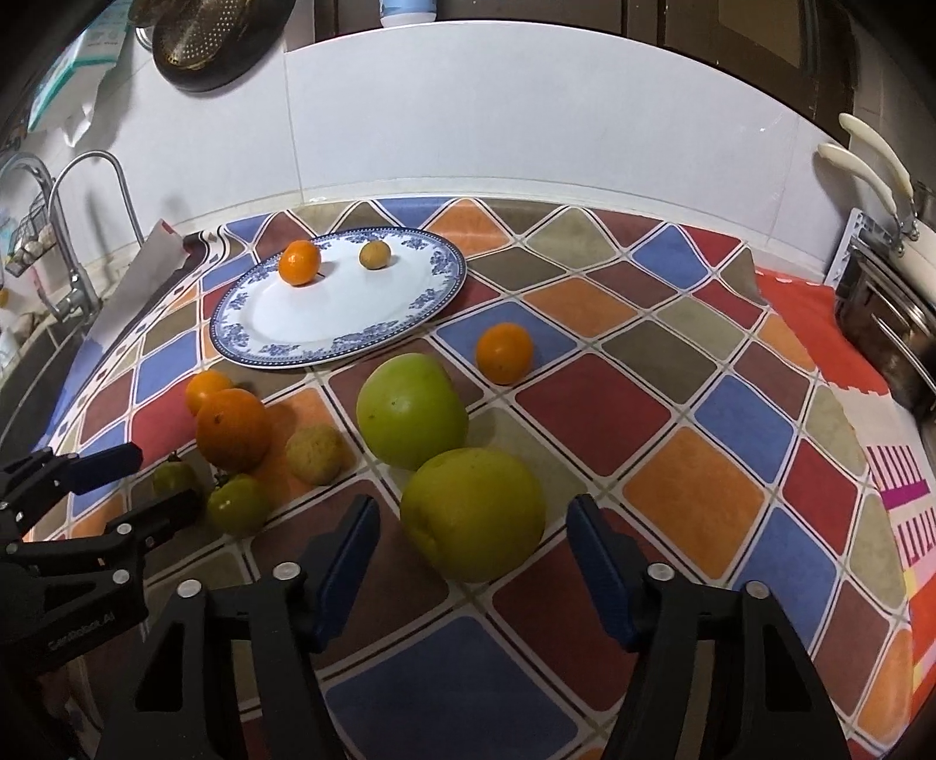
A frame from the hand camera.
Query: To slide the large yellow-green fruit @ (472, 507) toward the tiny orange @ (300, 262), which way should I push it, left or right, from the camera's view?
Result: left
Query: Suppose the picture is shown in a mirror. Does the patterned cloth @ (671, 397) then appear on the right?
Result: no
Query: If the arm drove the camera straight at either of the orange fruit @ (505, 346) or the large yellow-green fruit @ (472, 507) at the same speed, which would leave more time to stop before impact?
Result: the orange fruit
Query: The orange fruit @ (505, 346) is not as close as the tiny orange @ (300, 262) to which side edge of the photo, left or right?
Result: left
